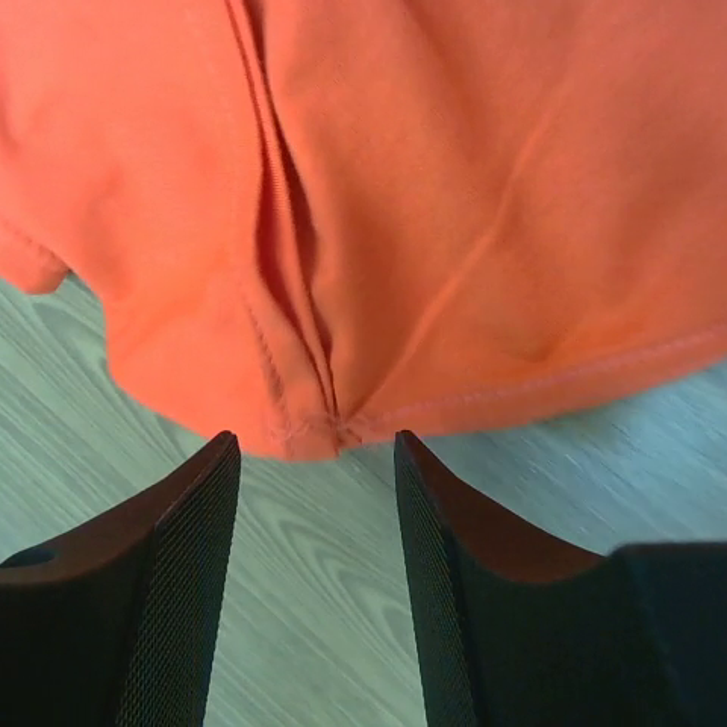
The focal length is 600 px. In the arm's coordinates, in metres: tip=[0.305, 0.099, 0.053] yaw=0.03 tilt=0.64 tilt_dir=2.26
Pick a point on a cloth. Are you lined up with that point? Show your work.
Cloth: pixel (352, 220)
Spot straight below the gripper: (350, 408)
Gap right in the image: about 0.002 m
Gap up in the image: about 0.052 m
Image right, in the arm's axes = (cos(yaw), sin(yaw)) = (cos(0.03), sin(0.03)) = (1.000, 0.030)
Image up, in the arm's axes = (-sin(yaw), cos(yaw)) = (-0.030, 1.000)
Move = gap right * image right + gap up * image up = 0.002 * (1.000, 0.030) + 0.052 * (-0.030, 1.000) = (0.000, 0.052) m
Target = tip + move = (0.305, 0.099) + (0.000, 0.052) = (0.305, 0.151) m
Distance to move = sqrt(0.000^2 + 0.052^2) = 0.052 m
Lined up (within 0.02 m)? 0.052 >= 0.02, so no
